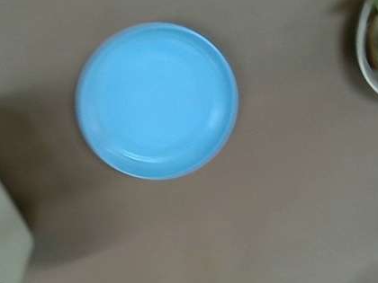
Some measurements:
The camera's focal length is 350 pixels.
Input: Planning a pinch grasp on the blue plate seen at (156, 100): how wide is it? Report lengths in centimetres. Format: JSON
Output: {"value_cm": 20.5}
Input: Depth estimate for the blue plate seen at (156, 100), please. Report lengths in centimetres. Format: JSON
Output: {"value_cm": 45.0}
